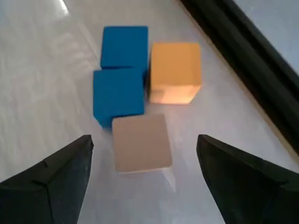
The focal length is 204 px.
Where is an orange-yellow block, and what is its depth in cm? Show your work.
Location: (175, 71)
Edges: (150, 73), (201, 73)
Size in the image = 201 − 150 = 51 px
Actual size ≈ 2.8 cm
Distance from the camera = focal length × actual size ÷ size in the image = 204 × 2.8 ÷ 51 = 11.2 cm
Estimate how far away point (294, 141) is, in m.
0.129
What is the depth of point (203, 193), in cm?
12.4
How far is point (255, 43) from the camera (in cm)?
14.1
